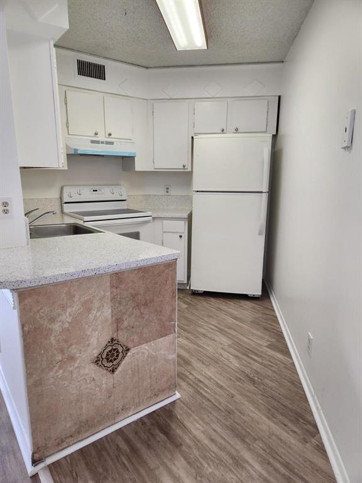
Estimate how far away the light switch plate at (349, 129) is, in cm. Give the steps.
Edge pixels: (352, 109), (346, 150)
Actual span ~ 18.5 cm
Span in the image = sqrt((352 - 346)**2 + (150 - 109)**2) = 41 px
Focal length ~ 320 px
Depth = focal length * actual span / span in the image = 320 * 18.5 / 41 = 144.4 cm
